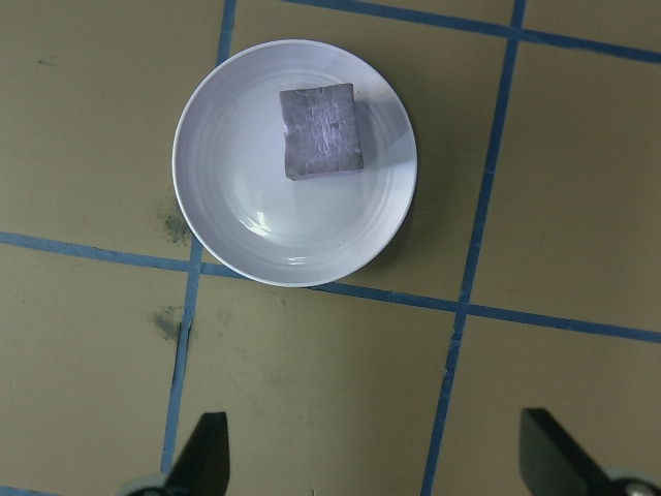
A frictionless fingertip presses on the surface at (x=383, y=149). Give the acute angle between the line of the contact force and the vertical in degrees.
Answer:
19°
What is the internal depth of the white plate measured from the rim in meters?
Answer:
0.023 m
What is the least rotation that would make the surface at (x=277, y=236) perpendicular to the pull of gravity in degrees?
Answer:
8°
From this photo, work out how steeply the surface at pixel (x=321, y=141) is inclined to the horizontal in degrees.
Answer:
4°
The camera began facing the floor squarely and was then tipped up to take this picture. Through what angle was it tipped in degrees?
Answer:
6°
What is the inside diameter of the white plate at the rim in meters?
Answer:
0.189 m
